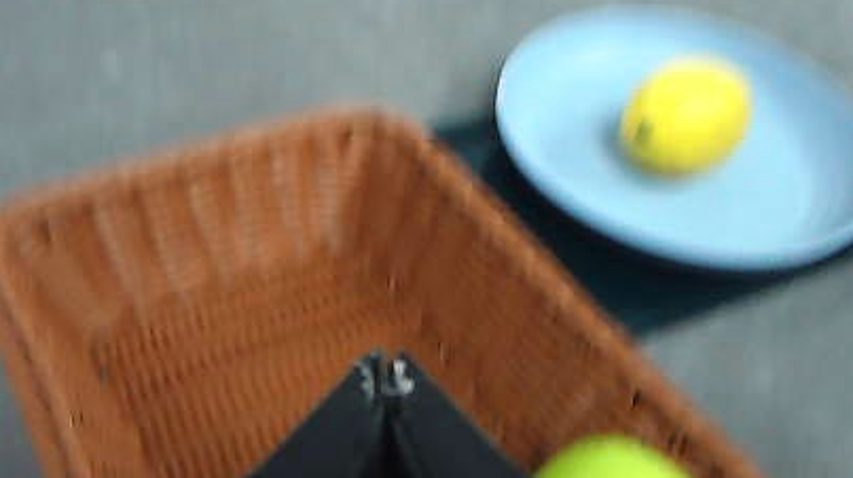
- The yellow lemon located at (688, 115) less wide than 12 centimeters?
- yep
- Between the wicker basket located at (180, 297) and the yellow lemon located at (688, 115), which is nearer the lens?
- It's the wicker basket.
